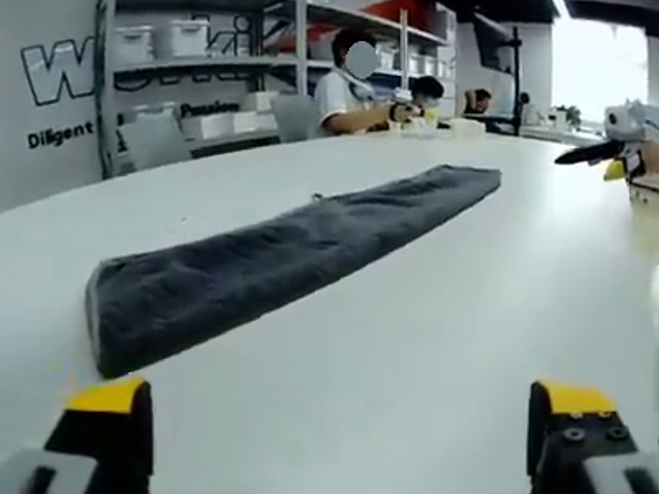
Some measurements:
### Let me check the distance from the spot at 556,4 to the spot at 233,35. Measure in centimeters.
~449.4 cm

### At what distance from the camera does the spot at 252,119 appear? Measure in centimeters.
~240.0 cm

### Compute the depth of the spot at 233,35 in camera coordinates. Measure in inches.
~102.8 in

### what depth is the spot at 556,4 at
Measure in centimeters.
~328.2 cm

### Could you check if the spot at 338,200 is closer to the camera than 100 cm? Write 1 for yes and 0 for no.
1

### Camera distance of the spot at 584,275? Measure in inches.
~11.8 in

